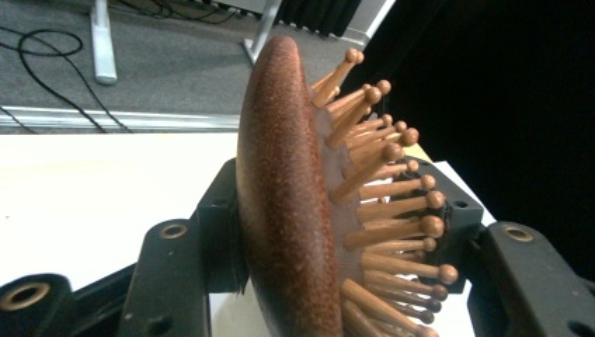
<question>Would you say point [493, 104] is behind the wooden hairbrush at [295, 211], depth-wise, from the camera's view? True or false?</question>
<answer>true</answer>
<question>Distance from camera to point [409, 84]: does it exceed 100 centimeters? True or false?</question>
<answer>true</answer>
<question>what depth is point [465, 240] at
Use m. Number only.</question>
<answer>0.080</answer>
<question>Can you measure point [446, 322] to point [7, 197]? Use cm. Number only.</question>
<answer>41.1</answer>
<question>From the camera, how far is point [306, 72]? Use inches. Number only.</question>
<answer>73.2</answer>
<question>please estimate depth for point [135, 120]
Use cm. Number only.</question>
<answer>111.4</answer>
